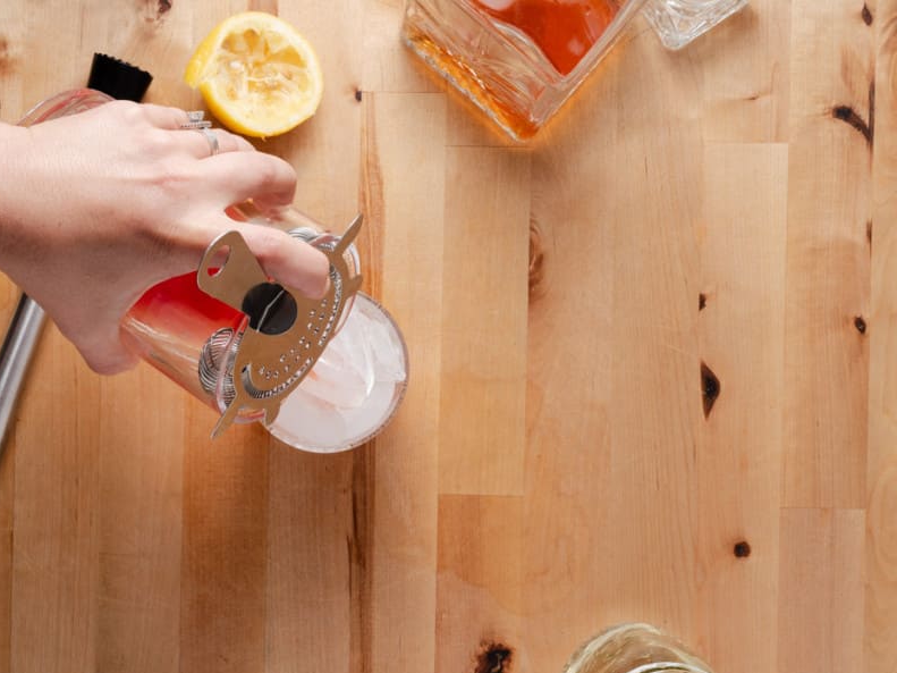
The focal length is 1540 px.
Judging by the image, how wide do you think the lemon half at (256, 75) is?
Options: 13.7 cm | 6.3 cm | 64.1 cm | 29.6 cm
6.3 cm
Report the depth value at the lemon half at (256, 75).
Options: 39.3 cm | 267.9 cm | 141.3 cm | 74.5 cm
74.5 cm
